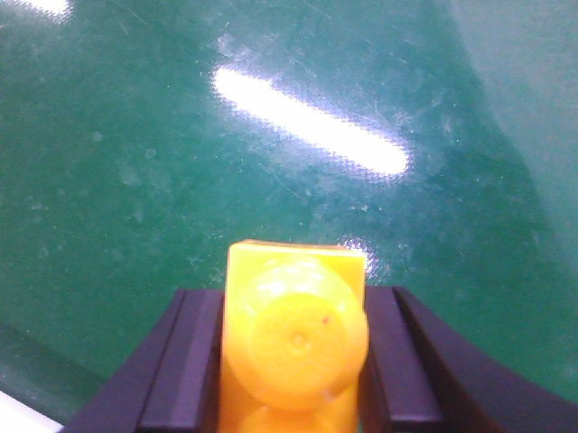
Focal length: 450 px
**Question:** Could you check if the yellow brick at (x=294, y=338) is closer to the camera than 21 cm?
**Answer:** yes

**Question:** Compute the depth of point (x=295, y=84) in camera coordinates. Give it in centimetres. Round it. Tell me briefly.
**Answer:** About 38 cm.

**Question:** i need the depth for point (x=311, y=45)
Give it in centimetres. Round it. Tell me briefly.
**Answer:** Approximately 39 cm.

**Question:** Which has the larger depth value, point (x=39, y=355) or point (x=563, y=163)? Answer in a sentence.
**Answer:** Point (x=563, y=163) lies farther out.

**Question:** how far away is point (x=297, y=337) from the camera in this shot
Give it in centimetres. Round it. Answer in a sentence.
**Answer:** Its depth is about 9 cm.

